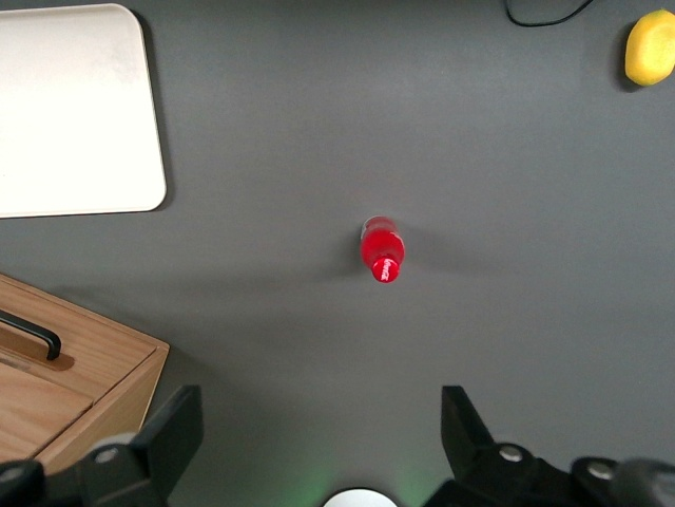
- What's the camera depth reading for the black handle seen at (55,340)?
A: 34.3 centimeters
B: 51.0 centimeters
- B
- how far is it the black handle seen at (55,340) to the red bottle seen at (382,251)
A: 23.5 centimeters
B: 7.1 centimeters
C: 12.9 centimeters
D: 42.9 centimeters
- D
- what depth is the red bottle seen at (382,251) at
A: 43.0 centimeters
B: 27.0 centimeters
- A
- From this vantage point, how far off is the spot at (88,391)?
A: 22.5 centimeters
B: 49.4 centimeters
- B
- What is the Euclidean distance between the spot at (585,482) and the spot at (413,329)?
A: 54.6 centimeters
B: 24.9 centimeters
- A
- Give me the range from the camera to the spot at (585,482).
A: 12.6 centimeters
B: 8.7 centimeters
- B
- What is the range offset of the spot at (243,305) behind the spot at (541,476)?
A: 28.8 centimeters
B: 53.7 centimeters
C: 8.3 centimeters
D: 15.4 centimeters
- B
